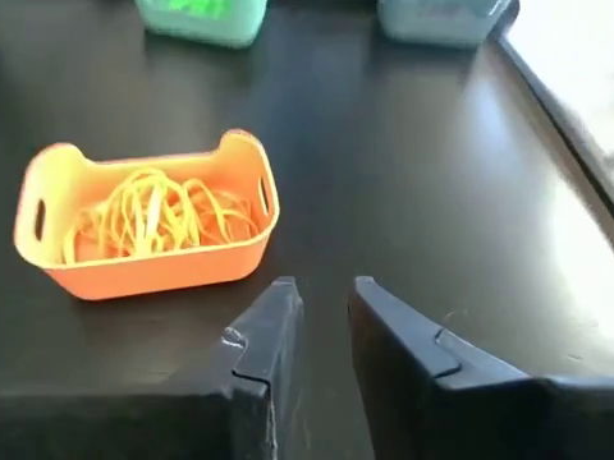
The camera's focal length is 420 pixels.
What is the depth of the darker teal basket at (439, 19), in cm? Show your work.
Physical size ≈ 14.7 cm
Opposite edges: (380, 24), (496, 24)
Apparent size = 496 − 380 = 116 px
Depth = focal length × physical size ÷ apparent size = 420 × 14.7 ÷ 116 = 53.2 cm
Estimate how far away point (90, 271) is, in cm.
24.0
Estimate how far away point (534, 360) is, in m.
0.29
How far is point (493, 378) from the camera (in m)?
0.06
